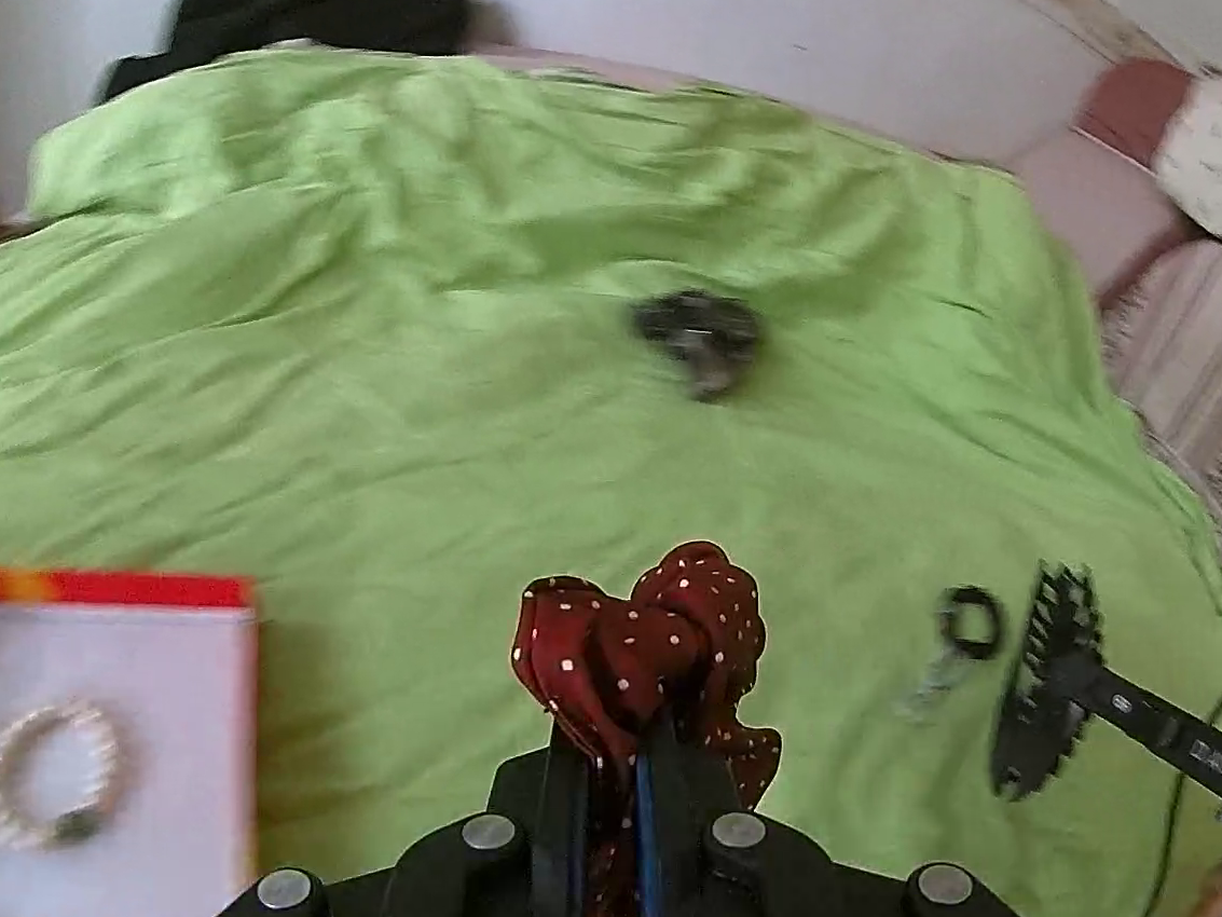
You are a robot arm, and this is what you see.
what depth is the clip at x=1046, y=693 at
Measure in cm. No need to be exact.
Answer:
Its depth is about 24 centimetres.
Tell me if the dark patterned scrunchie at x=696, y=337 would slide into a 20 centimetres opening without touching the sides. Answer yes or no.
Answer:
yes
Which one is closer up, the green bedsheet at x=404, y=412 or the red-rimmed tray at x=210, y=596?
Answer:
The red-rimmed tray is closer.
